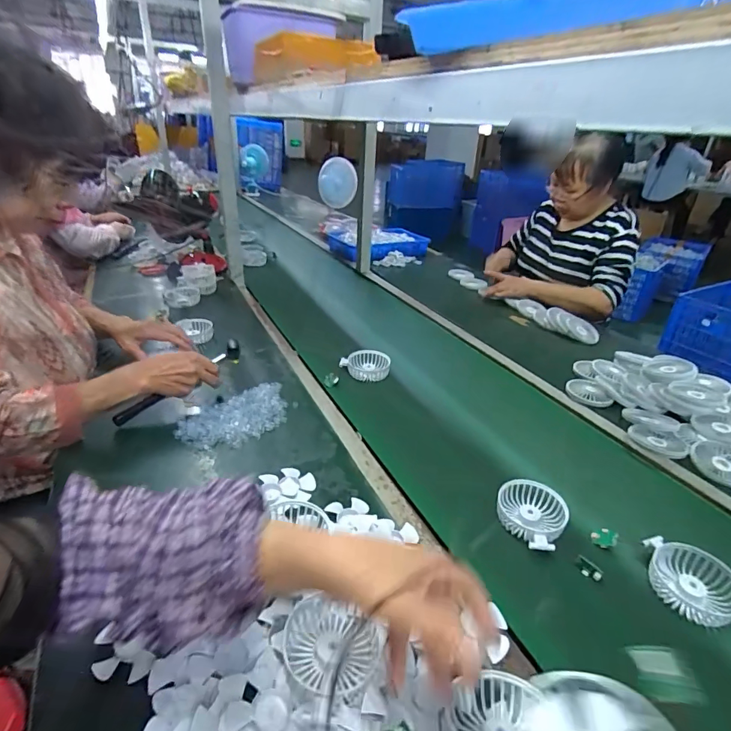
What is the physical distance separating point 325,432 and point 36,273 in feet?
1.940

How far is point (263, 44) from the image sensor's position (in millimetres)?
873

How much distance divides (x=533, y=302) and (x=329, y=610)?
1.134 m

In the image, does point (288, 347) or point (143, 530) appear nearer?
point (143, 530)

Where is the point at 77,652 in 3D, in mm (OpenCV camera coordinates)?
(-289, 288, 433)

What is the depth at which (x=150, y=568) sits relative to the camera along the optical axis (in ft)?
1.007

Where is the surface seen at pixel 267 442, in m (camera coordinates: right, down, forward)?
(-0.162, 0.127, 0.717)

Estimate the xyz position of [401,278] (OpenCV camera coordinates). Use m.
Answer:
(0.140, -0.338, 1.667)

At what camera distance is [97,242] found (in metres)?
1.642

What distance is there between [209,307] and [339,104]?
0.815 meters

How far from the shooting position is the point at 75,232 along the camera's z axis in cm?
159.6

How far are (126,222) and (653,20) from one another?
2.090 metres

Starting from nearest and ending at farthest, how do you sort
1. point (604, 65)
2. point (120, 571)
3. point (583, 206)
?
1. point (604, 65)
2. point (120, 571)
3. point (583, 206)

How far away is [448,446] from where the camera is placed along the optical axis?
2.612ft

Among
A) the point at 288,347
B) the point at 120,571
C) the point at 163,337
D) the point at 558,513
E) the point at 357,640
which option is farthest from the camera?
the point at 288,347

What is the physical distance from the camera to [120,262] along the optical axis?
65.06 inches

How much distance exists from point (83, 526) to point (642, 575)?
60.8cm

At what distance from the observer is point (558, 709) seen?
0.875 feet

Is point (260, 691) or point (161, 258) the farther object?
point (161, 258)

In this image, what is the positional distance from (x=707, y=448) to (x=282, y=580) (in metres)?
0.761

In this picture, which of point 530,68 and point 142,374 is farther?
point 142,374

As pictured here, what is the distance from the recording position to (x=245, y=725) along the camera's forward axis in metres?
0.352

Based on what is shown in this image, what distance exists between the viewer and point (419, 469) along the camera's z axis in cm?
80.2
